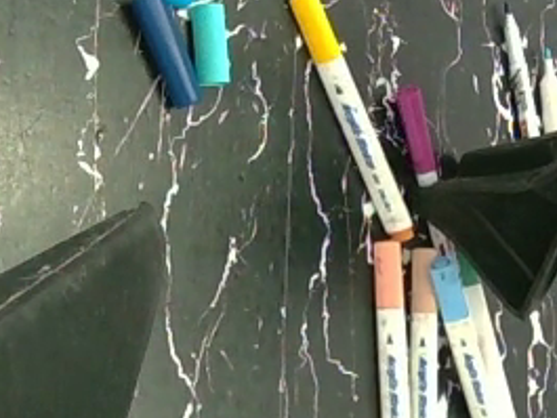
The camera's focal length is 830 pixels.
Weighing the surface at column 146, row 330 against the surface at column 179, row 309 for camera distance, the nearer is the surface at column 146, row 330.
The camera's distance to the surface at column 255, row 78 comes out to thirty-three centimetres.
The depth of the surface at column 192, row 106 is thirty-one centimetres.
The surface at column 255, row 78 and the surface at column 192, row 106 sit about three centimetres from each other.
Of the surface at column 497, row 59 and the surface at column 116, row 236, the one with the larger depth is the surface at column 497, row 59.
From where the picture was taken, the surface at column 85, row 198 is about twenty-nine centimetres away.
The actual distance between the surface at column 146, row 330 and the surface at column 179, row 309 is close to sixteen centimetres.
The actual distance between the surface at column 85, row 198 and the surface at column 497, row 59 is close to twenty-six centimetres.
